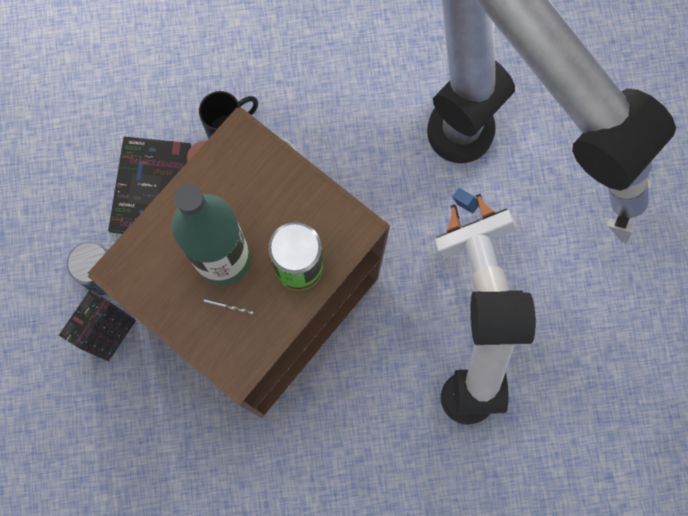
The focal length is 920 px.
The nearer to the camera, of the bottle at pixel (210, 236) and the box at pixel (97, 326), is the bottle.
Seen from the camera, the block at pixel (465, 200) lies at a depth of 1.53 m.
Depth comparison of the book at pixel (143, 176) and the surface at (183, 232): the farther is the book at pixel (143, 176).
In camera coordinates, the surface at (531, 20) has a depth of 1.18 m.
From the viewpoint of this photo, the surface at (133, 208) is 1.66 m away.
